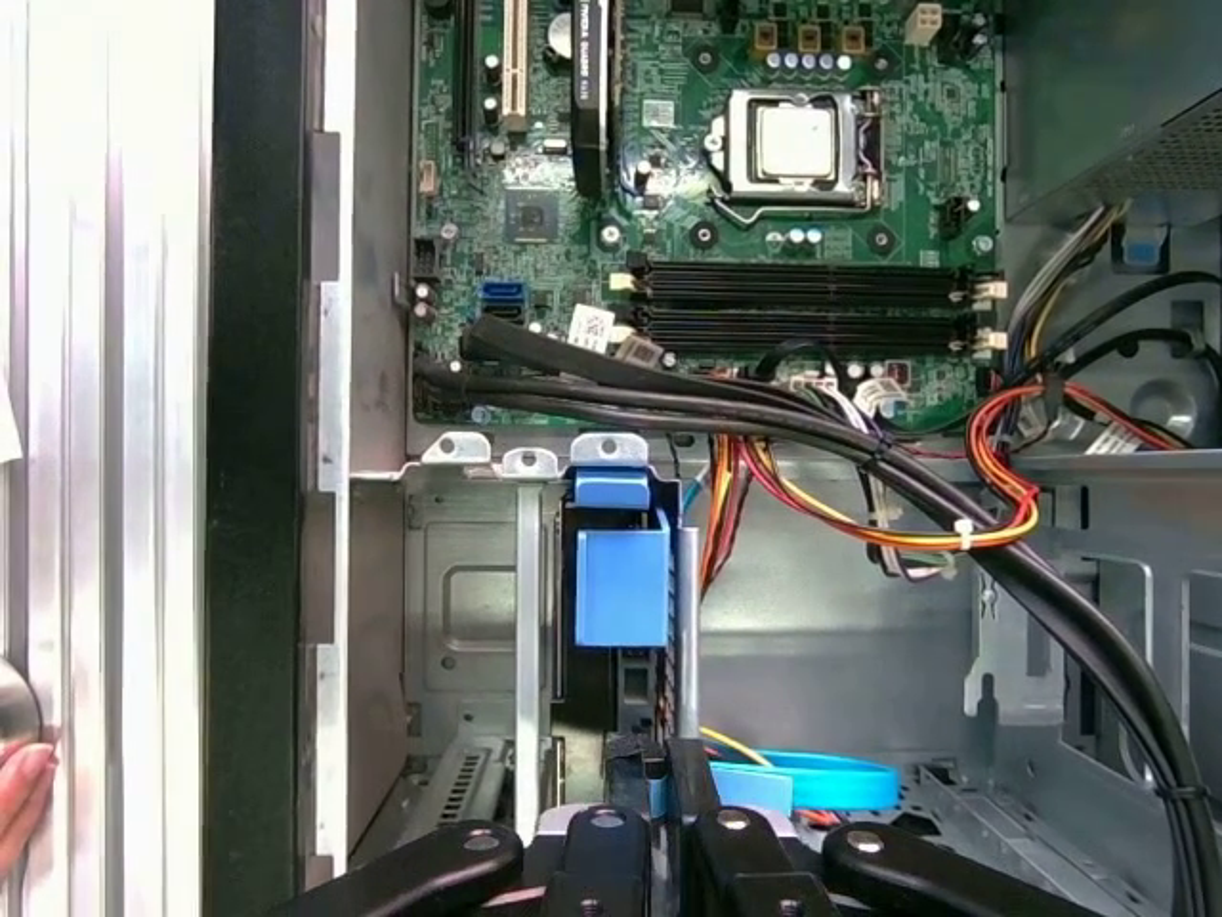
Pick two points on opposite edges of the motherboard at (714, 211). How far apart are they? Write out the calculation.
Real size ≈ 24.6 cm
Endpoints: (413, 209), (995, 214)
Apparent size = √((995 − 413)² + (214 − 209)²) = 582 px
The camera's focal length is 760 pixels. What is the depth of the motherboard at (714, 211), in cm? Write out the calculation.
Distance from the camera = focal length × real size ÷ apparent size = 760 × 24.6 ÷ 582 = 32.1 cm
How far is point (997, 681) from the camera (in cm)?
27.3
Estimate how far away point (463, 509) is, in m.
0.322
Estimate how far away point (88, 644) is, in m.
0.320
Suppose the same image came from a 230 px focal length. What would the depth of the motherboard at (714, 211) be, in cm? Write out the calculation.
Distance from the camera = focal length × real size ÷ apparent size = 230 × 24.6 ÷ 582 = 9.7 cm
